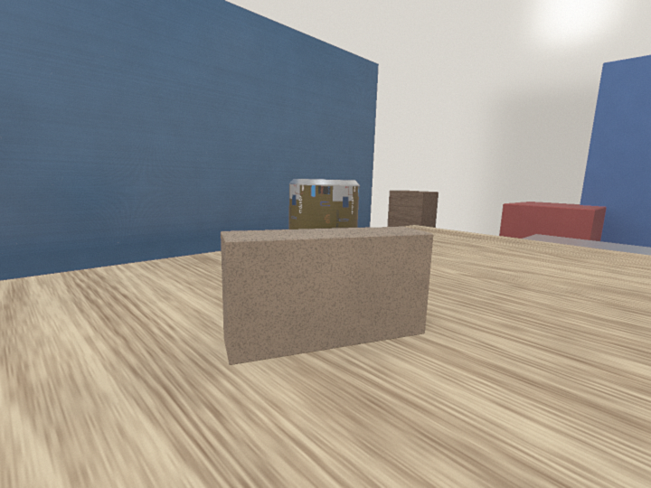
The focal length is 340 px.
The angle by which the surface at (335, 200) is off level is 90 deg.
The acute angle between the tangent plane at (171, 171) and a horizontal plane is 90 deg.
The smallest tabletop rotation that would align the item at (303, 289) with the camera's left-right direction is 21 deg.
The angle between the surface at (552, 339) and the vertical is 90 deg.
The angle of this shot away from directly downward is 79 deg.
